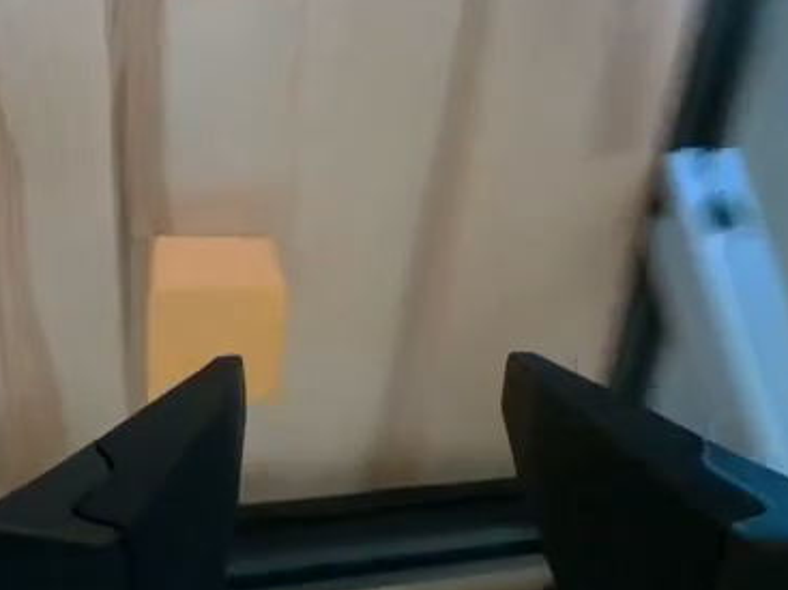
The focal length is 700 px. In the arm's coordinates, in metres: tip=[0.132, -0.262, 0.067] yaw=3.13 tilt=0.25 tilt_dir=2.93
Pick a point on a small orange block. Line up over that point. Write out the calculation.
Small orange block: at (213, 312)
Going straight down, the gripper lands at: (280, 232)
Offset right in the picture ≈ -0.020 m
Offset up in the picture ≈ -0.007 m
Picture right, in the arm's axes = (cos(yaw), sin(yaw)) = (cos(3.13), sin(3.13)) = (-1.000, 0.012)
Picture up, in the arm's axes = (-sin(yaw), cos(yaw)) = (-0.012, -1.000)
Move = offset right × picture right + offset up × picture up = -0.020 × (-1.000, 0.012) + (-0.007) × (-0.012, -1.000) = (0.020, 0.007) m
Goal = tip + move = (0.132, -0.262) + (0.020, 0.007) = (0.152, -0.255) m
Length of the move = √(0.020² + 0.007²) = 0.021 m
Lined up before the move (within 0.02 m)? 0.021 ≥ 0.02, so no
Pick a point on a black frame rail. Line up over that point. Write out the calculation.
Black frame rail: at (477, 515)
Going straight down, the gripper lands at: (280, 232)
Offset right in the picture ≈ 0.060 m
Offset up in the picture ≈ -0.095 m
Picture right, in the arm's axes = (cos(yaw), sin(yaw)) = (cos(3.13), sin(3.13)) = (-1.000, 0.012)
Picture up, in the arm's axes = (-sin(yaw), cos(yaw)) = (-0.012, -1.000)
Move = offset right × picture right + offset up × picture up = 0.060 × (-1.000, 0.012) + (-0.095) × (-0.012, -1.000) = (-0.059, 0.096) m
Goal = tip + move = (0.132, -0.262) + (-0.059, 0.096) = (0.073, -0.166) m
Length of the move = √((-0.059)² + 0.096²) = 0.113 m
Lined up before the move (within 0.02 m)? 0.113 ≥ 0.02, so no
